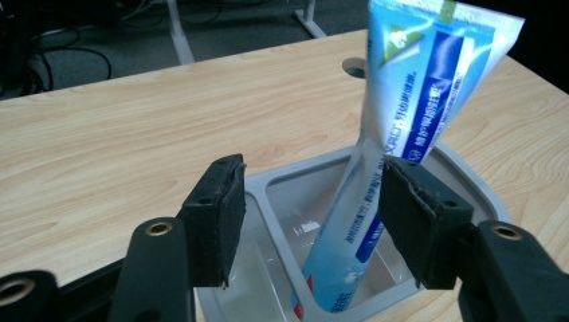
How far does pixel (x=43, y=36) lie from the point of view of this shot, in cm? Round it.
142 cm.
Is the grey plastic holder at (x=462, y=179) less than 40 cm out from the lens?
Yep.
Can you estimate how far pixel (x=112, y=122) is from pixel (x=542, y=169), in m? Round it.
0.47 m.
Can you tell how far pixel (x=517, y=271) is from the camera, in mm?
53 mm.
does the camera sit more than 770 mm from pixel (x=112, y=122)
Nope.
